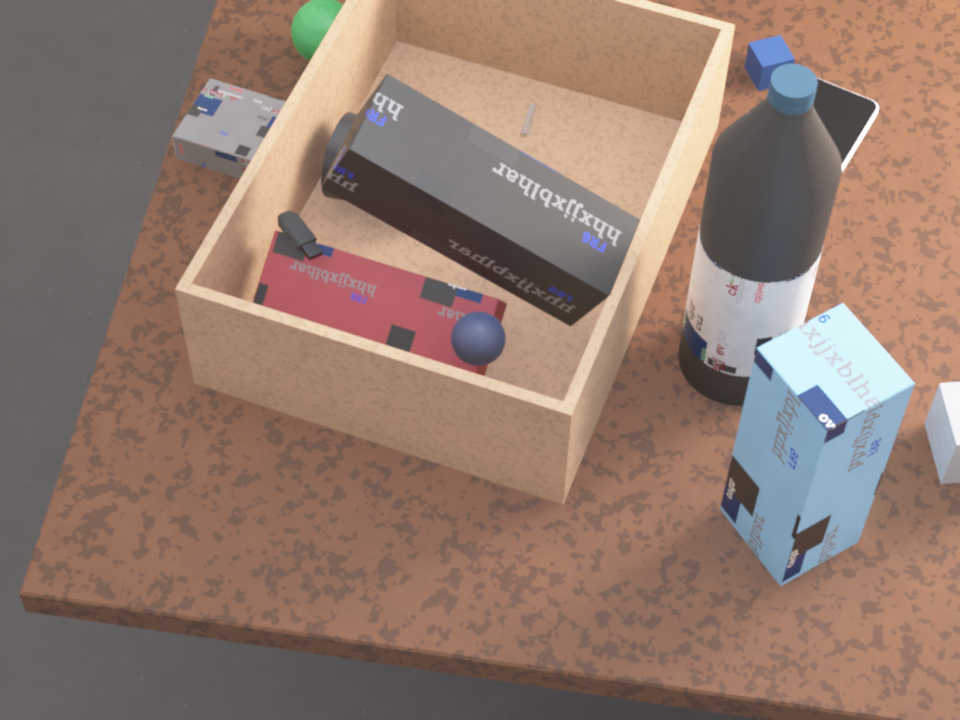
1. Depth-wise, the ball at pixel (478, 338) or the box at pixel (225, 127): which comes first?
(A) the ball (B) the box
(A) the ball
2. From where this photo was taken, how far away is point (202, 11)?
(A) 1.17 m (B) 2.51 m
(B) 2.51 m
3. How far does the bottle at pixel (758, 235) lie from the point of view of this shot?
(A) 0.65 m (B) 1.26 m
(B) 1.26 m
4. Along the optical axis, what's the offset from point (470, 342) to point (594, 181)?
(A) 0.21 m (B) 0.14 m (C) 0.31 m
(A) 0.21 m
